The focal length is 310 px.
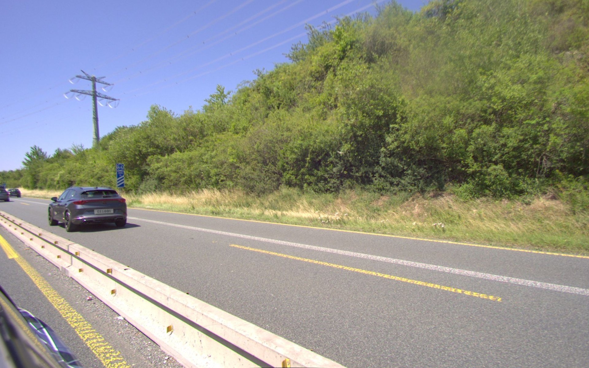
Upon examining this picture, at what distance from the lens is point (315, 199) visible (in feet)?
49.6

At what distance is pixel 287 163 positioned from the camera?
57.7 feet

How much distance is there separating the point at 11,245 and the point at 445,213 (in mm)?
12802

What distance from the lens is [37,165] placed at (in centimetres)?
6671

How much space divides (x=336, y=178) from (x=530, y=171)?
7.35 meters

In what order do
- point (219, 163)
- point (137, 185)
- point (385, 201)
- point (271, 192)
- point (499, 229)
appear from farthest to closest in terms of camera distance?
point (137, 185) > point (219, 163) > point (271, 192) > point (385, 201) > point (499, 229)

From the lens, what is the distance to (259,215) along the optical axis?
46.3 feet

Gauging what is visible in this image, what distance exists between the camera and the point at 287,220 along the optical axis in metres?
12.5

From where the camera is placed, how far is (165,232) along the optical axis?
32.3 feet

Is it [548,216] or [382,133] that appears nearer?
[548,216]

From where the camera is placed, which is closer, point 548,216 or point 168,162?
point 548,216

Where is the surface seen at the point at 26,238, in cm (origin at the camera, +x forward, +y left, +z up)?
(824, 709, -144)

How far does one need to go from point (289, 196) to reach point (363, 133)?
5186mm

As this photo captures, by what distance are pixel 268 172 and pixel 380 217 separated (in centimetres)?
817

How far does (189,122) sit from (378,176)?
1940 cm

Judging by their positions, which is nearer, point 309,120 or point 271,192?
point 309,120

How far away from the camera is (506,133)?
33.0ft

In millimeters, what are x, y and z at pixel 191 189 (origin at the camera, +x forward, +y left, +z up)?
(23010, 7422, -436)

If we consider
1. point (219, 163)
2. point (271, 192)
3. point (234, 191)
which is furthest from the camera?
point (219, 163)

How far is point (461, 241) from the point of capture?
7.81m

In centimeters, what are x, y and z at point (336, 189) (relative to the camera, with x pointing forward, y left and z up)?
(1465, -224, -29)

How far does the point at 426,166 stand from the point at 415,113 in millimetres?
2225

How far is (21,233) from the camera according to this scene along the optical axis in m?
8.93
